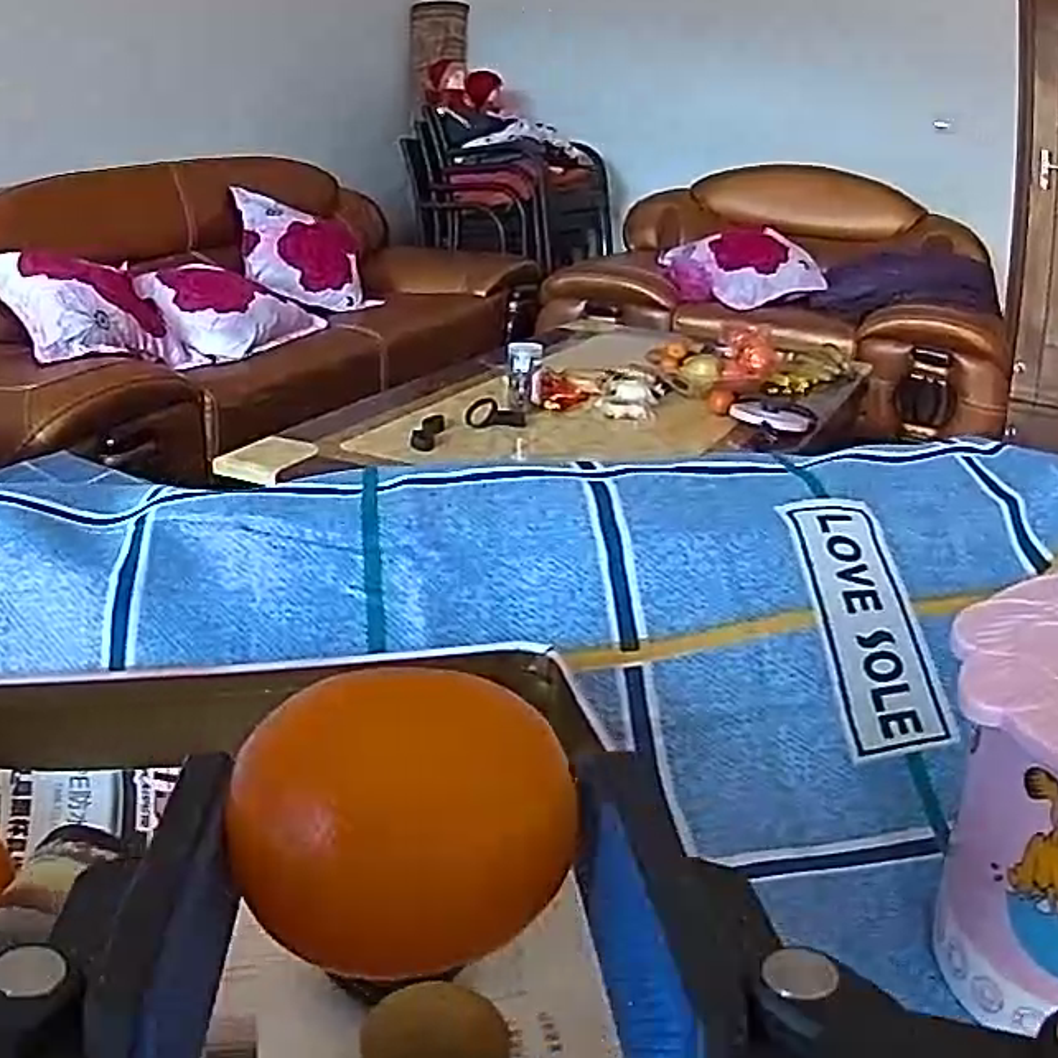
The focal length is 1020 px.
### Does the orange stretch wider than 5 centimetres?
No.

